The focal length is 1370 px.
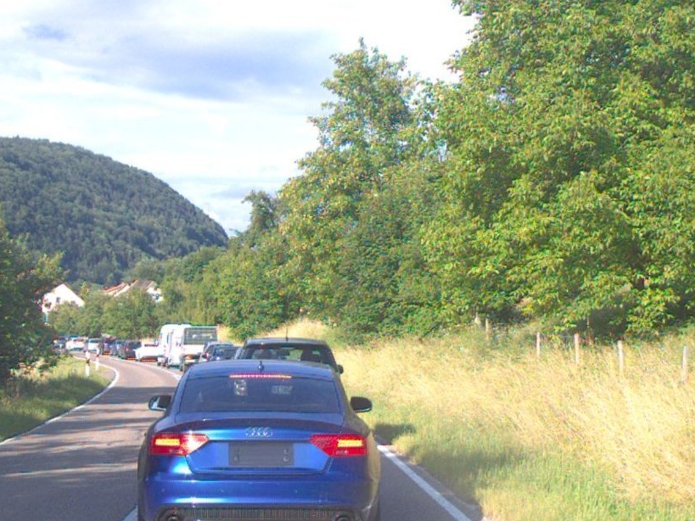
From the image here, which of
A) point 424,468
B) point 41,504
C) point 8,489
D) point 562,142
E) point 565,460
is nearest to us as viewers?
point 41,504

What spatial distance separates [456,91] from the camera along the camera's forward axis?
32.2 m

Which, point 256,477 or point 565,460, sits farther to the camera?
point 565,460

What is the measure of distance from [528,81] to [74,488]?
19116 millimetres

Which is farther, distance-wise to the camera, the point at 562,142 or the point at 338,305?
the point at 338,305

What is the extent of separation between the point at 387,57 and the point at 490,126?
35.6 meters

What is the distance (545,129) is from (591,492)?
707 inches

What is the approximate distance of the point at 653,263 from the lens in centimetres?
3103

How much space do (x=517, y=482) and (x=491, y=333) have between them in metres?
25.2

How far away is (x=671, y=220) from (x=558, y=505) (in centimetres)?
1843

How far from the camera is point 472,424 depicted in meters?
21.9

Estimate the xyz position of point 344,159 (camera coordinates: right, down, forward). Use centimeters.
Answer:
(-11, -459, 6595)

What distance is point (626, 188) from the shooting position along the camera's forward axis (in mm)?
30170

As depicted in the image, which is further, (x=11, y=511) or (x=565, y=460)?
(x=565, y=460)

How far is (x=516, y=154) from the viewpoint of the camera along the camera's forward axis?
3092cm

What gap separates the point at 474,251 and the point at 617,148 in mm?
5245

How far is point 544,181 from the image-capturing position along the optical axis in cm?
3161

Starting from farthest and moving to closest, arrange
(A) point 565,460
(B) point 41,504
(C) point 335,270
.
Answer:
(C) point 335,270
(A) point 565,460
(B) point 41,504

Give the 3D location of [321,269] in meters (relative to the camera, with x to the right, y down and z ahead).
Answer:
(-1.29, 0.41, 67.70)

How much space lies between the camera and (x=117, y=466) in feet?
57.1

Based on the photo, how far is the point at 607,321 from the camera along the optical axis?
119ft

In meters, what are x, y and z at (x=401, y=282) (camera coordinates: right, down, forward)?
(1.87, 0.71, 47.28)

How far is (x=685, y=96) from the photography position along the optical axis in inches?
1274
